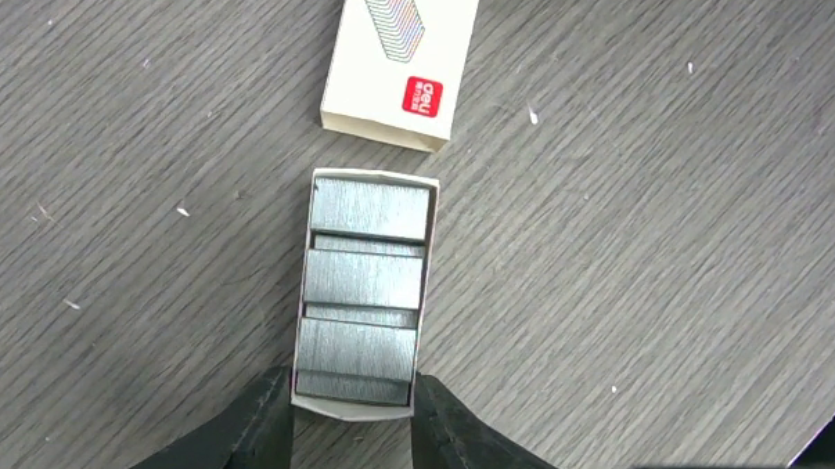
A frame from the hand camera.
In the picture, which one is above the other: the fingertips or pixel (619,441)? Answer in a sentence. In the picture, the fingertips are above pixel (619,441).
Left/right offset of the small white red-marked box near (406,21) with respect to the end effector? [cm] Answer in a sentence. It comes to 1.4 centimeters to the right.
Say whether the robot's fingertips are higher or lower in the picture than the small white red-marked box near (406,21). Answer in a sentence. In the picture, the robot's fingertips appear lower than the small white red-marked box near (406,21).
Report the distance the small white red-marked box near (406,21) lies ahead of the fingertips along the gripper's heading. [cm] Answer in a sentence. The small white red-marked box near (406,21) is 5.8 centimeters ahead.
